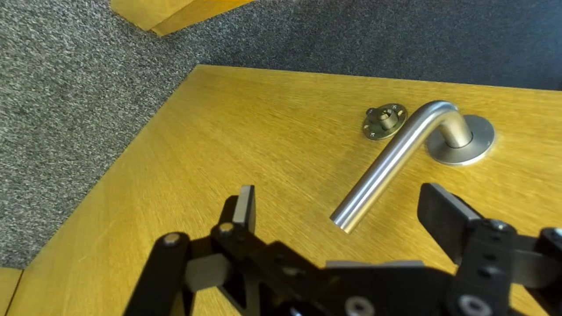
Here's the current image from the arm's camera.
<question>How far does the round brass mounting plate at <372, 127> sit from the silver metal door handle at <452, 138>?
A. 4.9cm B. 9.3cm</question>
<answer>B</answer>
